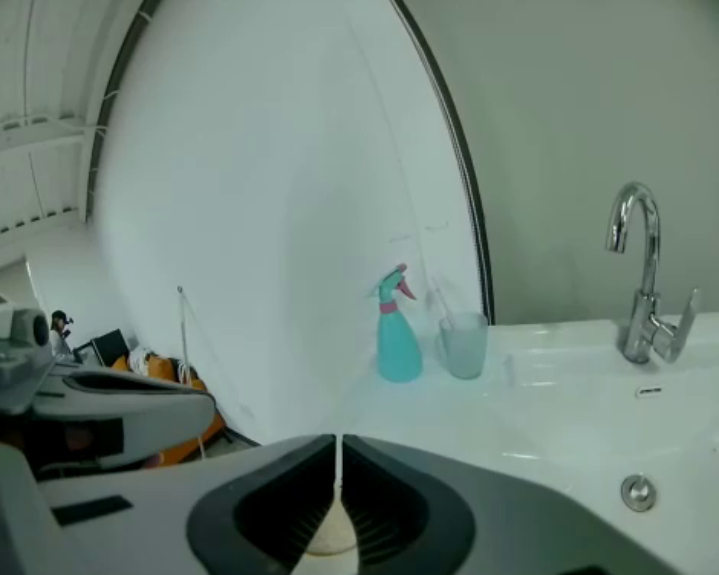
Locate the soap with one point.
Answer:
(331,536)

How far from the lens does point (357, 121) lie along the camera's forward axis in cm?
40.8

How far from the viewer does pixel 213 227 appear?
682 mm

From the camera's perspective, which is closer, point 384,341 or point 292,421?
point 384,341

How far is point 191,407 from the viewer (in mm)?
107

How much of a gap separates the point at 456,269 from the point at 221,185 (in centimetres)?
67.6

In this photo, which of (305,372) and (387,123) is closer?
(387,123)

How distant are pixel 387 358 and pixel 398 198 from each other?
28.9 cm

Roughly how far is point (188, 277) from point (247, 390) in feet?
1.863

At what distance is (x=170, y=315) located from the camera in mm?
1112

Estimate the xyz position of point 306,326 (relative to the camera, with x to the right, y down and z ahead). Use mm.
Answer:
(-143, 104, 608)

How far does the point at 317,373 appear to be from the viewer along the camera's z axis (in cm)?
64.3

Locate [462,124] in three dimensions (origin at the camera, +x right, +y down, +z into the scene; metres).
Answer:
(0.234, -0.374, 0.466)

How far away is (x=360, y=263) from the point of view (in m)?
0.486

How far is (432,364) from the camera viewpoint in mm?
402

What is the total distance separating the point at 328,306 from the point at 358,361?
0.519 feet

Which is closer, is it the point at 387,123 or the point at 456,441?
the point at 456,441

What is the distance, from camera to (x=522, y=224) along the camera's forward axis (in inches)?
18.58
